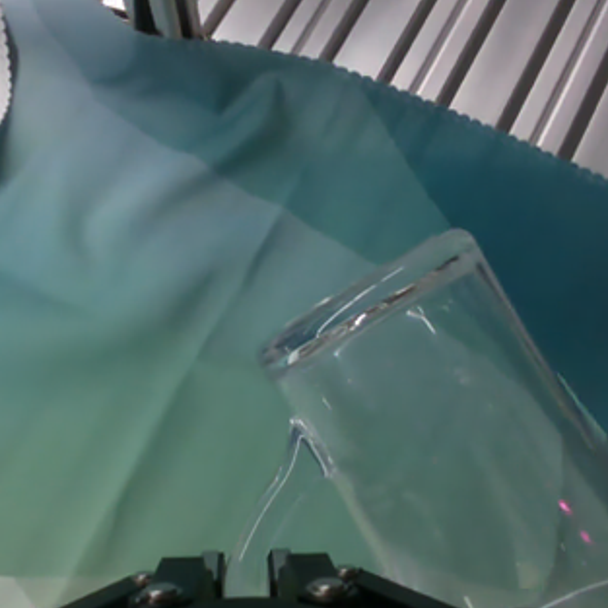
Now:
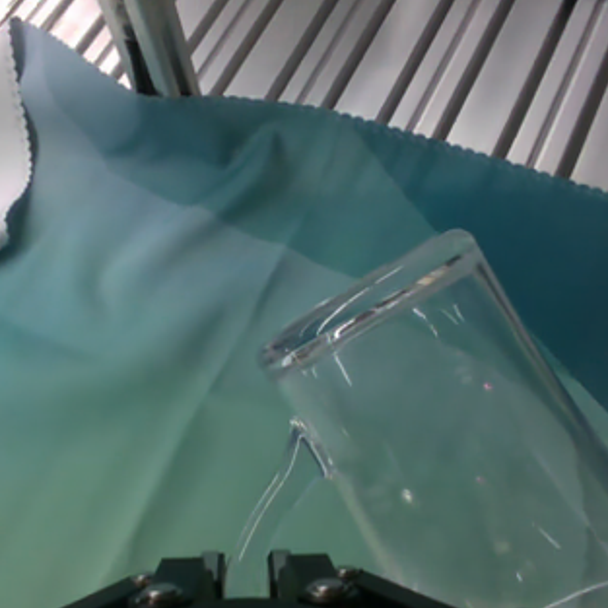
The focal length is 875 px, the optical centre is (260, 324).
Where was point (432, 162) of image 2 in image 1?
[435, 129]
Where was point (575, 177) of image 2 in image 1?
[578, 159]
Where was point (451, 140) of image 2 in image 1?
[457, 108]
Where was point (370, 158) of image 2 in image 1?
[372, 118]
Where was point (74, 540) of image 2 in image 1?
[58, 501]
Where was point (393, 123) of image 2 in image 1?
[396, 82]
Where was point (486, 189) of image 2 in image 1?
[488, 163]
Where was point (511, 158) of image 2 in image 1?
[516, 132]
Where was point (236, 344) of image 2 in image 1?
[226, 308]
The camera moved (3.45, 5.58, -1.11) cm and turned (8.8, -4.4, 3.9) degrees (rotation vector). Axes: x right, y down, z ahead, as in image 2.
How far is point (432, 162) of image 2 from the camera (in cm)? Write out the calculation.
Same point in image 1: (435, 129)
Lens distortion: small
Corrected for the turn = (435, 129) rotated by (-8.8, 4.4, -3.9) degrees = (492, 251)
Parallax in y = 251 - 162 = 89 px
Pixels from centre = 251 - 324 = -73 px
Depth = (focal length × move down - pixels from centre × move ahead) / parallax = (875 × 5.58 - (-73) × (-1.11)) / 89 = (4882.5 - 81.03) / 89 = 4801.47 / 89 = 53.9 cm
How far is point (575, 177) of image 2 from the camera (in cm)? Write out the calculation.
Same point in image 1: (578, 159)
Lens distortion: small
Corrected for the turn = (578, 159) rotated by (-8.8, 4.4, -3.9) degrees = (642, 269)
Parallax in y = 269 - 177 = 92 px
Pixels from centre = 269 - 324 = -55 px
Depth = (focal length × move down - pixels from centre × move ahead) / parallax = (875 × 5.58 - (-55) × (-1.11)) / 92 = (4882.5 - 61.05) / 92 = 4821.45 / 92 = 52.4 cm
